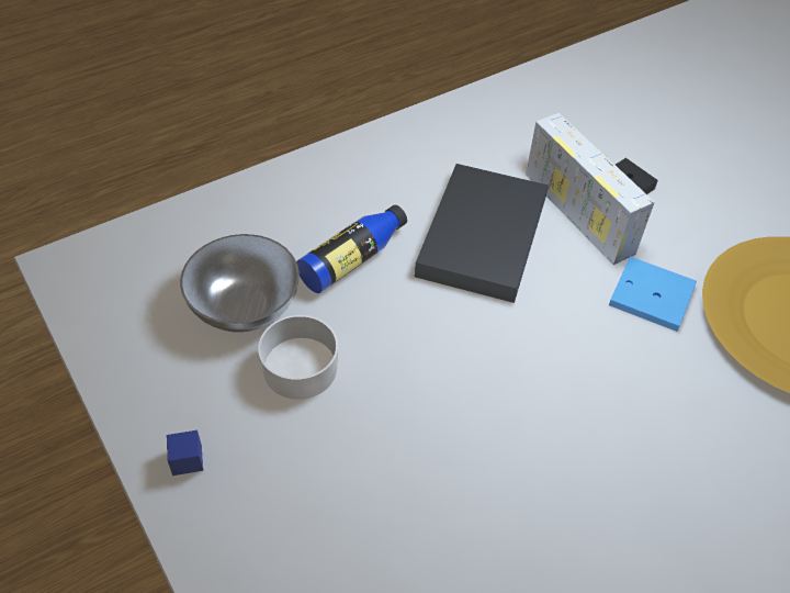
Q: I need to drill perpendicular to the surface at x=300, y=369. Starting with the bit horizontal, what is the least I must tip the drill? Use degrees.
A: 90
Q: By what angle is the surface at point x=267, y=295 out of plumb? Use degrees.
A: 83
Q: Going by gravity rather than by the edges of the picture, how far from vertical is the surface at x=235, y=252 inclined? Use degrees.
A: 26
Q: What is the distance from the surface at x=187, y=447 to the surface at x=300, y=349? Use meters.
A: 0.184
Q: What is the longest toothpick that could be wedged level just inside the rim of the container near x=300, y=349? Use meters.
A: 0.085
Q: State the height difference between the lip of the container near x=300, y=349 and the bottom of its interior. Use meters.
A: 0.039
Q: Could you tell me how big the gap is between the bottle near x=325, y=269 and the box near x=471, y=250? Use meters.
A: 0.032
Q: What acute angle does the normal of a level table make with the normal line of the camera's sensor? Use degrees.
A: 39
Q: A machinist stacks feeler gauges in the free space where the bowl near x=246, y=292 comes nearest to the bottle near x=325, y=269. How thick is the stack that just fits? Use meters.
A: 0.009
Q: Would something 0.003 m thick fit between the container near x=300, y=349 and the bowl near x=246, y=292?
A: yes
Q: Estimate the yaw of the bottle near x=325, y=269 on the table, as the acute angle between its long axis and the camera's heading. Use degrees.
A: 43
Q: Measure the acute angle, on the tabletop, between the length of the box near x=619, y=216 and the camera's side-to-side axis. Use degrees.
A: 60
